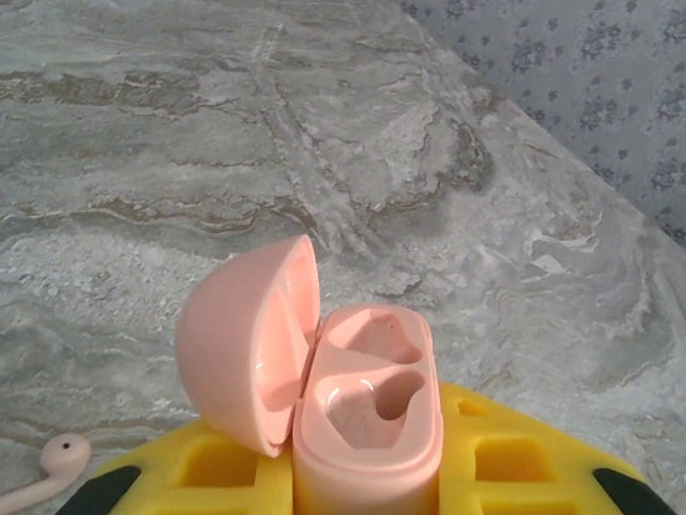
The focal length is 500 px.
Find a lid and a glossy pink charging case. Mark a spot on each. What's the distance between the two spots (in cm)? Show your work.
Lid: at (247, 322), depth ≈ 6.1 cm
Glossy pink charging case: at (346, 383), depth ≈ 7.4 cm
Offset in the image plane ≈ 1.6 cm
Depth offset = 7.4 − 6.1 = 1.3 cm
Distance = √(offset in the image plane² + depth offset²) = √(1.6² + 1.3²) = 2.1 cm
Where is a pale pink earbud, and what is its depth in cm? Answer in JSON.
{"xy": [66, 452], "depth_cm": 17.5}
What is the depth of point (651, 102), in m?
0.58
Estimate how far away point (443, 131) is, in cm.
47.0
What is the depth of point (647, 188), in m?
0.62
